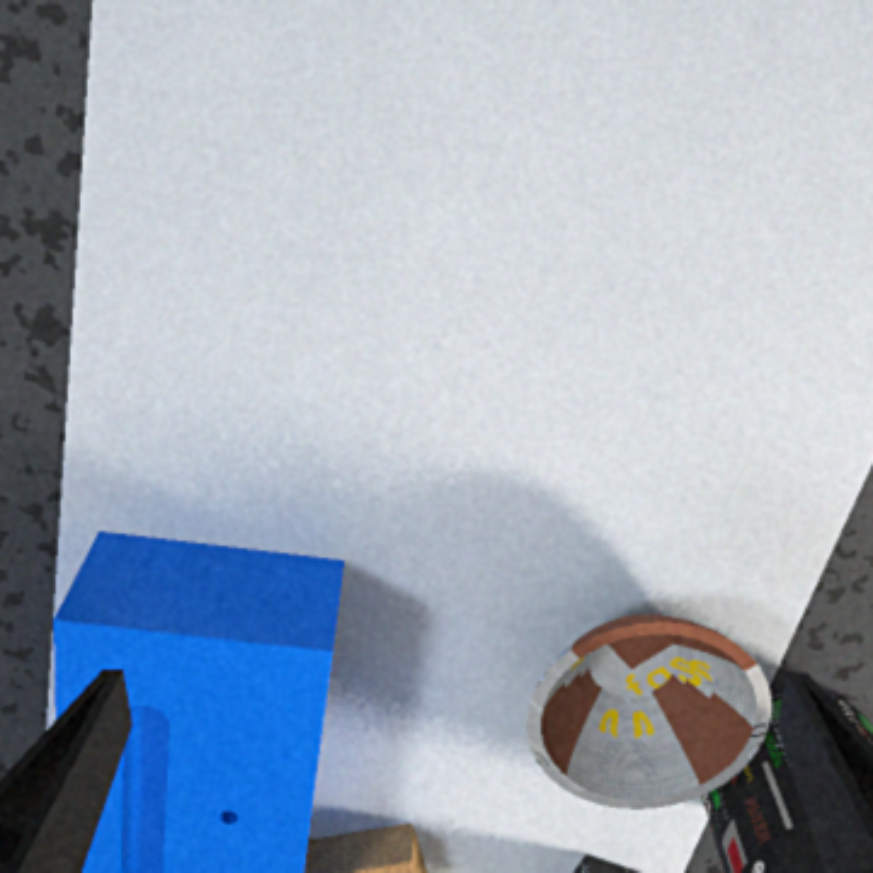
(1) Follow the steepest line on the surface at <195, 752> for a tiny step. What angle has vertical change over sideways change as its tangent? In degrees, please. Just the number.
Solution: 0
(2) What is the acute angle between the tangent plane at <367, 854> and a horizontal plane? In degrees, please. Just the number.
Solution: 89
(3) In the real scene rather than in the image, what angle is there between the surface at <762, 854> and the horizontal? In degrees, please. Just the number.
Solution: 90
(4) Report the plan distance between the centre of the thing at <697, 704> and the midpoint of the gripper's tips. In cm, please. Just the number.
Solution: 16.9
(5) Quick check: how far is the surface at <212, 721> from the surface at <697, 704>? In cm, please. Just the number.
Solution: 17.8
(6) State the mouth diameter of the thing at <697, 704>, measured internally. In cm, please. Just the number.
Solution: 7.6
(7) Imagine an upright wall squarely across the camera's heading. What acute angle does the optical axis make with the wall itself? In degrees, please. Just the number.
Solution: 27
